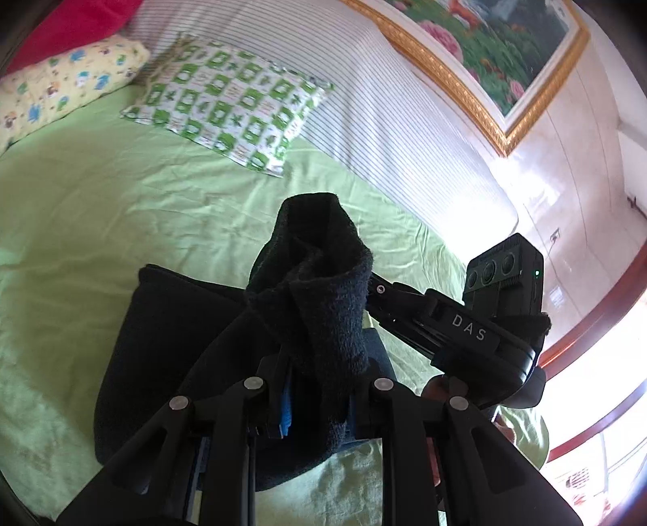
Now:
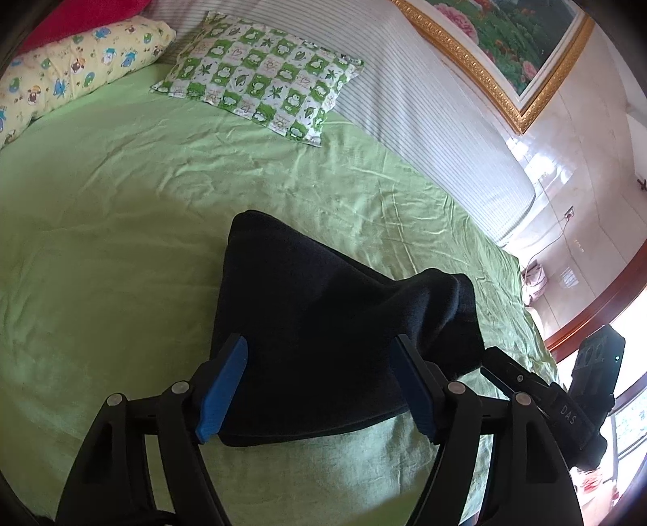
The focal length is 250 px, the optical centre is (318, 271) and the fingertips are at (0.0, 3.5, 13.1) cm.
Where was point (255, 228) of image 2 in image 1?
[156, 283]
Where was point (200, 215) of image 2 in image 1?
[139, 259]
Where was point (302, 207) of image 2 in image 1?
[247, 247]
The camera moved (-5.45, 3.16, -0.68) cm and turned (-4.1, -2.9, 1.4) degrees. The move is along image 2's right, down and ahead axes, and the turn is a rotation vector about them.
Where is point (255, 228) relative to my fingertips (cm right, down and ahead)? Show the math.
Match in image 1: (156, 283)
Lens distortion: too large to triangulate
Depth by eye ~ 17.5 cm
Right of the camera = (x - centre x) * depth / focal length = (255 - 318) * 17.5 / 250 = -4.4 cm
Down from the camera = (y - centre y) * depth / focal length = (228 - 271) * 17.5 / 250 = -3.0 cm
Offset = (right, down, depth) - fingertips = (-4.4, -3.0, 17.5) - (0.0, 3.5, 13.1) = (-4.4, -6.5, 4.4) cm
Is that point where the fingertips would close? no
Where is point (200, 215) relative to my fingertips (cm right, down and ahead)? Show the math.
Match in image 1: (139, 259)
Lens distortion: too large to triangulate
Depth by eye ~ 21.8 cm
Right of the camera ~ -11.4 cm
Down from the camera ~ -5.4 cm
Offset = (right, down, depth) - fingertips = (-11.4, -5.4, 21.8) - (0.0, 3.5, 13.1) = (-11.4, -8.9, 8.7) cm
Is that point where the fingertips would close? no
